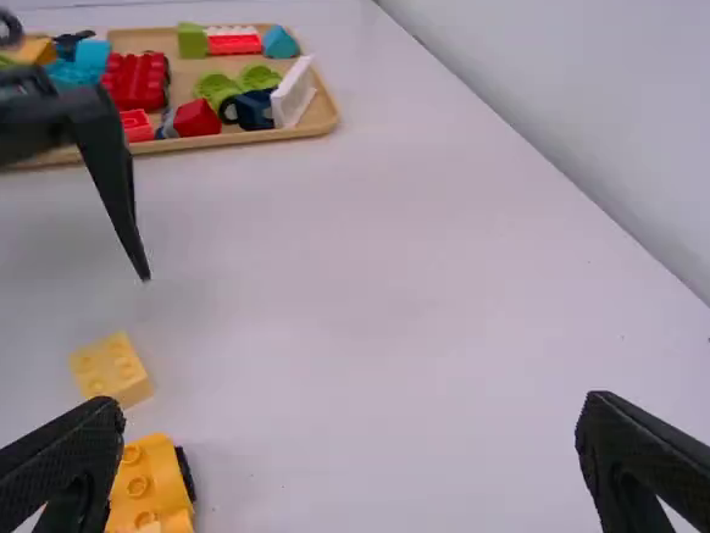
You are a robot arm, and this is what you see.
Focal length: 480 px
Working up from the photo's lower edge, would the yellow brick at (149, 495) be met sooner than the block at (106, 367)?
yes
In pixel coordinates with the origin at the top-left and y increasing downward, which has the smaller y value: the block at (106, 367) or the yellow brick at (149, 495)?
the block
